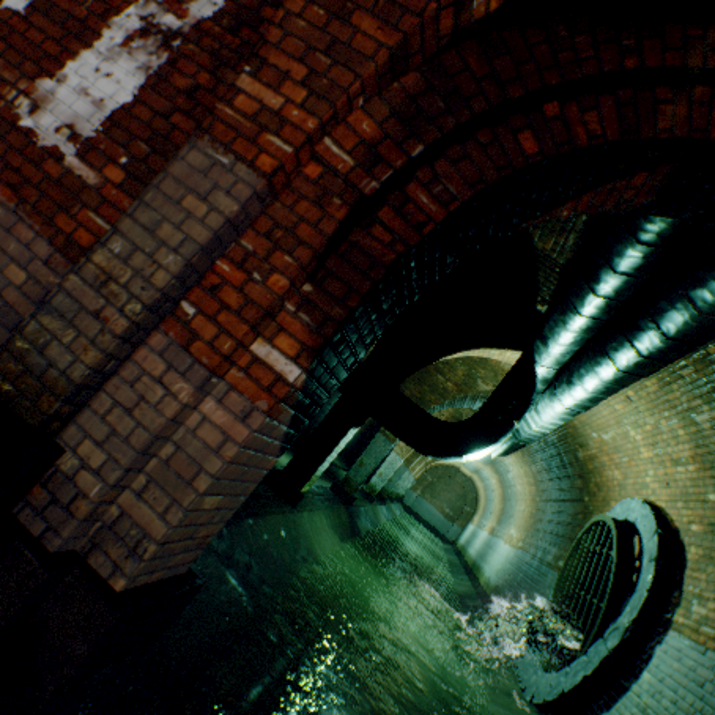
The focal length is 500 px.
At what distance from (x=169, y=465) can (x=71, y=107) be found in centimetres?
214

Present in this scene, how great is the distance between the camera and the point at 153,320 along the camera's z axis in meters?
2.48

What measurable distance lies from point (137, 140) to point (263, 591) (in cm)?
376

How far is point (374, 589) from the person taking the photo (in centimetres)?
854

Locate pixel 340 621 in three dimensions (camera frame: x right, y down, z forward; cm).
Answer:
(-19, 317, 595)

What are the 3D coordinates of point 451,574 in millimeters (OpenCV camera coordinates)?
(3513, 8074, 18273)

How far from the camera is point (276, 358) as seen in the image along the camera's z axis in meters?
2.49

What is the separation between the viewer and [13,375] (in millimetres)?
2382

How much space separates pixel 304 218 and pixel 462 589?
1558cm

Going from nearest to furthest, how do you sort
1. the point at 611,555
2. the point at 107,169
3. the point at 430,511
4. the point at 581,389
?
the point at 107,169 → the point at 581,389 → the point at 611,555 → the point at 430,511

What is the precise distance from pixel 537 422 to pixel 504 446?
378 centimetres

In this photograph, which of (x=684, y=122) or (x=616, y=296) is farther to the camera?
(x=616, y=296)

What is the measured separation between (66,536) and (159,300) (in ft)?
3.64

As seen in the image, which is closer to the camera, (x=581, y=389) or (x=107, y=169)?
(x=107, y=169)

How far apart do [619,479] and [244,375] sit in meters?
8.27

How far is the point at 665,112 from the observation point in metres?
2.53

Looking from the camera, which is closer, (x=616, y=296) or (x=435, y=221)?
(x=435, y=221)

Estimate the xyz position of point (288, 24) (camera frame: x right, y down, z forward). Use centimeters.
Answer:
(-34, -166, 261)

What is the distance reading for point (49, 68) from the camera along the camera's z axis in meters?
3.12

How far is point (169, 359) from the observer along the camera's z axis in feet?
7.84

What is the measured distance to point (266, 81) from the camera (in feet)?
8.47

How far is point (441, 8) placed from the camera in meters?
2.42

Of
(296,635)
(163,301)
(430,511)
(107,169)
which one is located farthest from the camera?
(430,511)
